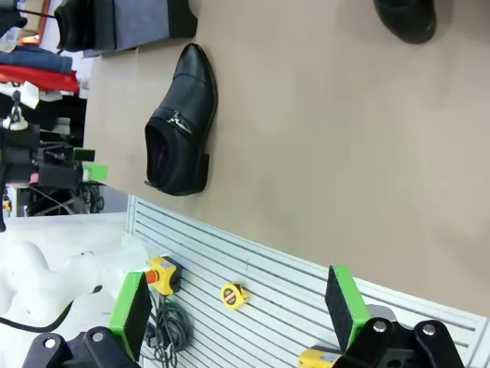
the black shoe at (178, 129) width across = 10.0 centimetres.
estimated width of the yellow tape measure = 5.9 centimetres.
